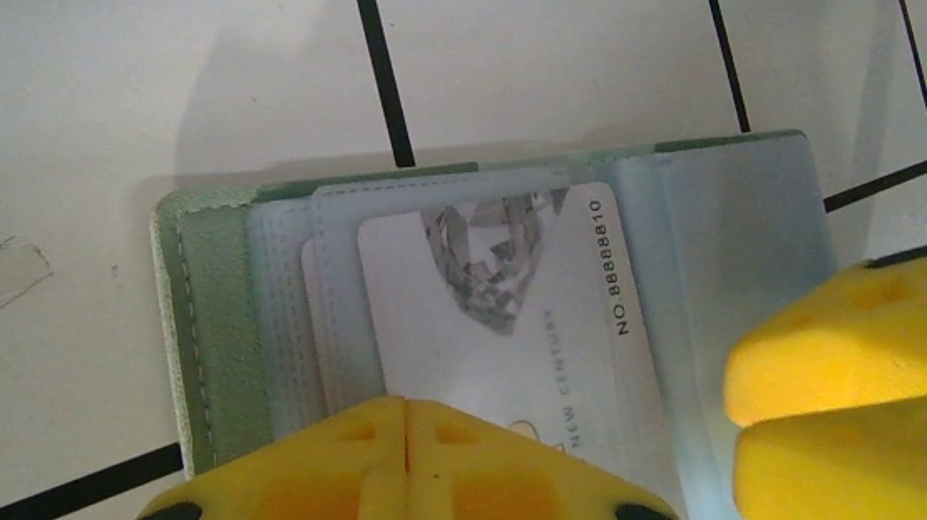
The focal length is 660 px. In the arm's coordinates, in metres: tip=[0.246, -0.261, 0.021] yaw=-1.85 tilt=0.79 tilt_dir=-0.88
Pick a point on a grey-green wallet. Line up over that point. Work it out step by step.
Grey-green wallet: pixel (215, 325)
Going straight down, the gripper lands at: (352, 419)
Gap right in the picture ≈ -0.023 m
Gap up in the picture ≈ 0.015 m
Picture right, in the arm's axes = (cos(yaw), sin(yaw)) = (cos(-1.85), sin(-1.85)) = (-0.276, -0.961)
Picture up, in the arm's axes = (-sin(yaw), cos(yaw)) = (0.961, -0.276)
Move = gap right × picture right + gap up × picture up = -0.023 × (-0.276, -0.961) + 0.015 × (0.961, -0.276) = (0.021, 0.018) m
New position = tip + move = (0.246, -0.261) + (0.021, 0.018) = (0.267, -0.243) m
Length of the move = √(0.021² + 0.018²) = 0.028 m
Already lined up (within 0.02 m)? 0.028 ≥ 0.02, so no
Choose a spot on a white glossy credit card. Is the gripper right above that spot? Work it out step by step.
White glossy credit card: pixel (516, 316)
Going straight down, the gripper lands at: (352, 419)
Gap right in the picture ≈ 0.024 m
Gap up in the picture ≈ 0.016 m
Picture right, in the arm's axes = (cos(yaw), sin(yaw)) = (cos(-1.85), sin(-1.85)) = (-0.276, -0.961)
Picture up, in the arm's axes = (-sin(yaw), cos(yaw)) = (0.961, -0.276)
Move = gap right × picture right + gap up × picture up = 0.024 × (-0.276, -0.961) + 0.016 × (0.961, -0.276) = (0.009, -0.027) m
New position = tip + move = (0.246, -0.261) + (0.009, -0.027) = (0.255, -0.288) m
Length of the move = √(0.009² + (-0.027)²) = 0.028 m
Lined up (within 0.02 m)? 0.028 ≥ 0.02, so no
